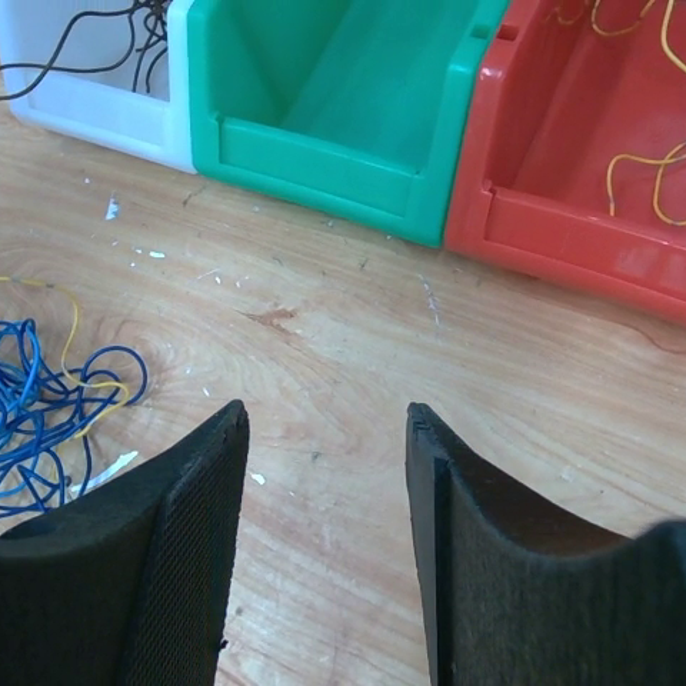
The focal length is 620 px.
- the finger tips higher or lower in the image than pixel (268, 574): higher
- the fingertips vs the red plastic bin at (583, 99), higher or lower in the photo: lower
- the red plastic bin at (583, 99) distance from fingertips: 8.4 in
